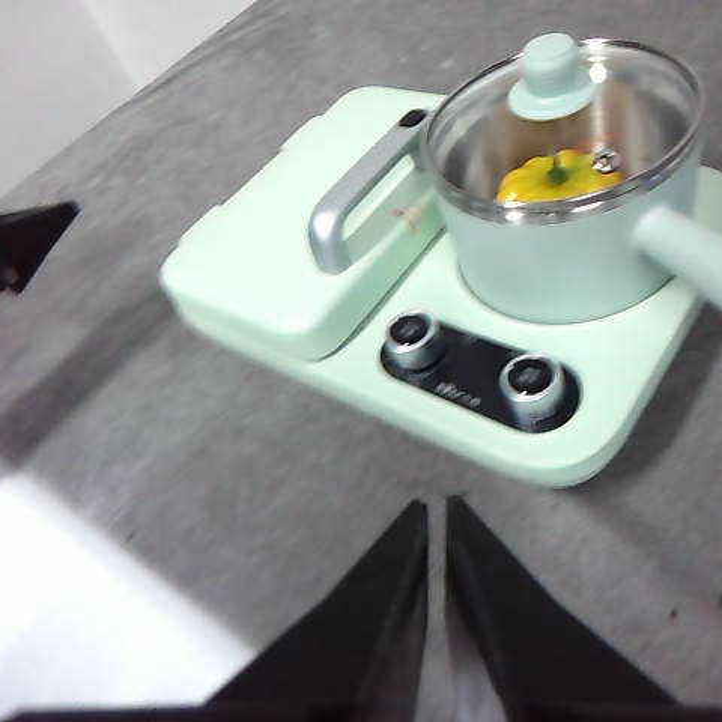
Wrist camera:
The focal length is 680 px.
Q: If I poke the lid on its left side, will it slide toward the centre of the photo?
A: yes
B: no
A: B: no
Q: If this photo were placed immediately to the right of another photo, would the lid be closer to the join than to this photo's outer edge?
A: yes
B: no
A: B: no
